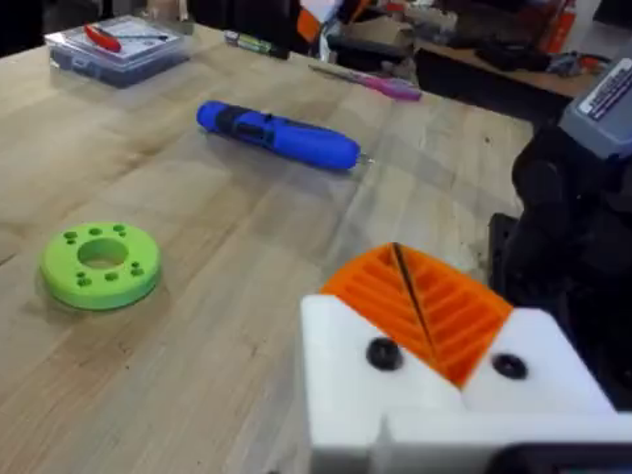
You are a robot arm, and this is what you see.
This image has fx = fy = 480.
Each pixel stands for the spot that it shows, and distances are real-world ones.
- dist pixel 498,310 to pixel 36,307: 0.33 meters
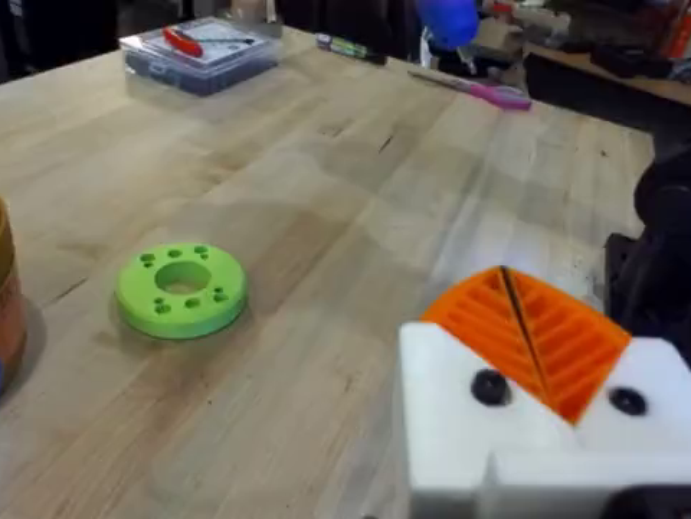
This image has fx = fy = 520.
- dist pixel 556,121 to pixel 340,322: 0.61 meters
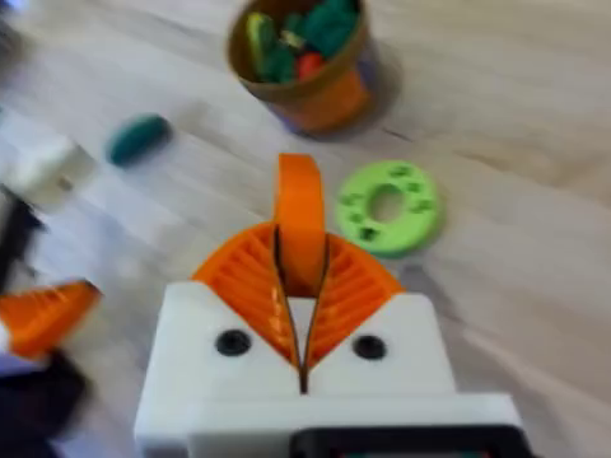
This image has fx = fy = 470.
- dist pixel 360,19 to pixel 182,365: 0.38 meters
